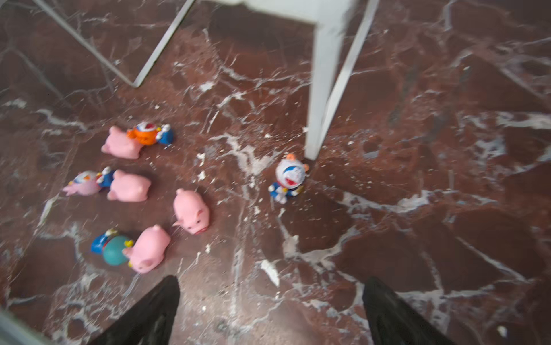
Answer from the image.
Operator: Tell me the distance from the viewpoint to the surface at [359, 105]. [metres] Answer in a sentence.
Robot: Looking through the camera, the surface at [359, 105] is about 0.236 metres away.
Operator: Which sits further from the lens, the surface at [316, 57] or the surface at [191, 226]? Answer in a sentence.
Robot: As for the surface at [191, 226] and the surface at [316, 57], the farther away is the surface at [191, 226].
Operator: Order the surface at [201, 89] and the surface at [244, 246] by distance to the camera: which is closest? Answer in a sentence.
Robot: Between the surface at [201, 89] and the surface at [244, 246], the one closer to the camera is the surface at [244, 246].
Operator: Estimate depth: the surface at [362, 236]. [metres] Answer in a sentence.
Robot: In camera coordinates, the surface at [362, 236] has a depth of 0.199 metres.
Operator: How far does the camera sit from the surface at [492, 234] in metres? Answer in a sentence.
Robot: Looking through the camera, the surface at [492, 234] is about 0.183 metres away.
